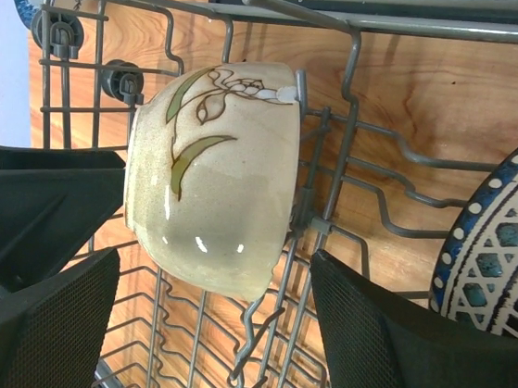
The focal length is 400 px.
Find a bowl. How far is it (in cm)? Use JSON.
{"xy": [212, 148], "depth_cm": 14.6}
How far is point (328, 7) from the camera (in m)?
0.188
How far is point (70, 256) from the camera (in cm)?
19.9
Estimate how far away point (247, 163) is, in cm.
14.5
